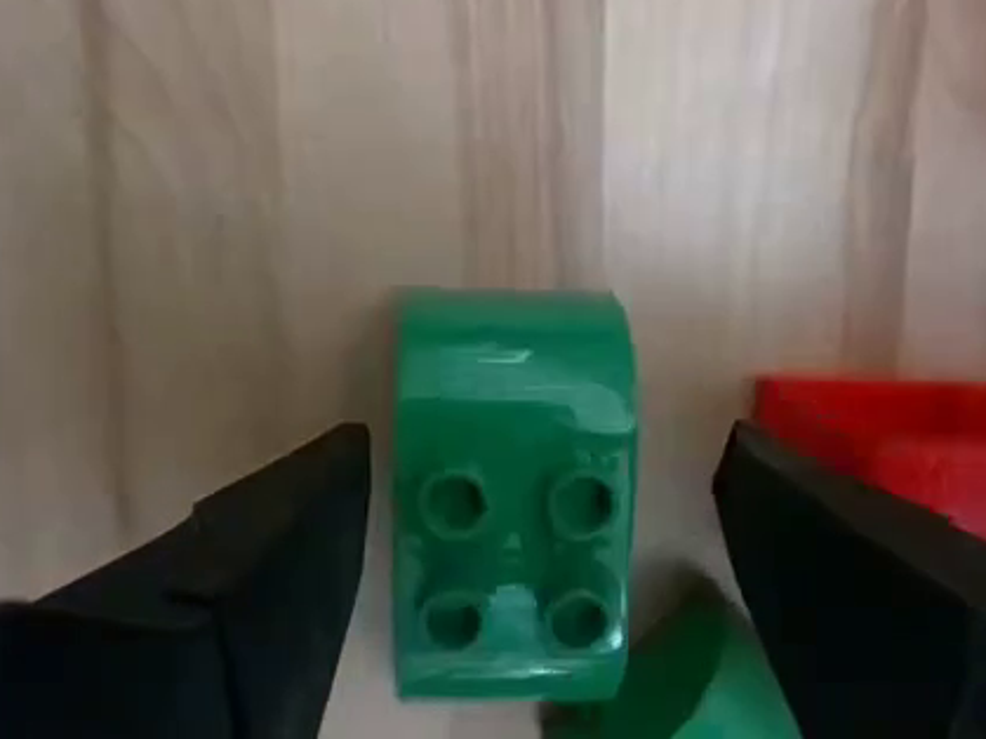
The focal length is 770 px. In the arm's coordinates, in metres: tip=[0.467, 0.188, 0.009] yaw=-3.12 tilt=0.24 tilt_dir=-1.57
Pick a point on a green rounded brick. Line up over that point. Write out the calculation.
Green rounded brick: pixel (514, 490)
Going straight down, the gripper lands at: (552, 448)
Gap right in the picture ≈ -0.007 m
Gap up in the picture ≈ -0.001 m
Picture right, in the arm's axes = (cos(yaw), sin(yaw)) = (cos(-3.12), sin(-3.12)) = (-1.000, -0.022)
Picture up, in the arm's axes = (-sin(yaw), cos(yaw)) = (0.022, -1.000)
Move = gap right × picture right + gap up × picture up = -0.007 × (-1.000, -0.022) + (-0.001) × (0.022, -1.000) = (0.007, 0.001) m
New position = tip + move = (0.467, 0.188) + (0.007, 0.001) = (0.474, 0.189) m
Distance to move = √(0.007² + 0.001²) = 0.007 m
Lined up already (within 0.02 m)? 0.007 < 0.02, so yes
